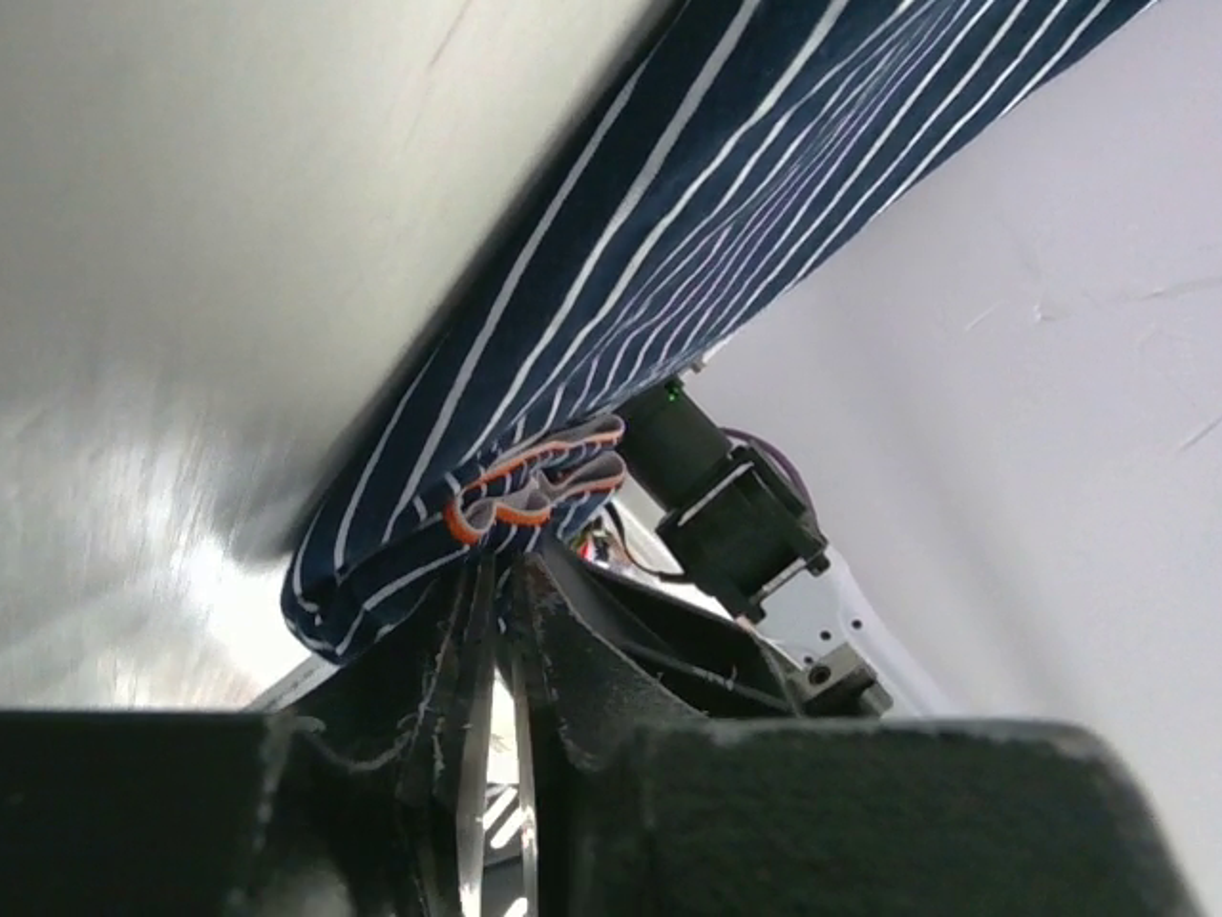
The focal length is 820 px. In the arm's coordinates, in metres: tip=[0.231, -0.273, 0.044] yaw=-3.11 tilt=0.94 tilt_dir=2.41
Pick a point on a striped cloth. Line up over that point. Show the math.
Striped cloth: at (785, 109)
Spot straight below the gripper: (473, 537)
Error right in the image ≈ 0.070 m
Error up in the image ≈ 0.048 m
Image right, in the arm's axes = (cos(yaw), sin(yaw)) = (cos(-3.11), sin(-3.11)) = (-1.000, -0.032)
Image up, in the arm's axes = (-sin(yaw), cos(yaw)) = (0.032, -1.000)
Move = error right × image right + error up × image up = 0.070 × (-1.000, -0.032) + 0.048 × (0.032, -1.000) = (-0.068, -0.050) m
New position = tip + move = (0.231, -0.273) + (-0.068, -0.050) = (0.163, -0.323) m
Distance to move = √((-0.068)² + (-0.050)²) = 0.084 m
Lined up before the move (within 0.02 m)? 0.084 ≥ 0.02, so no
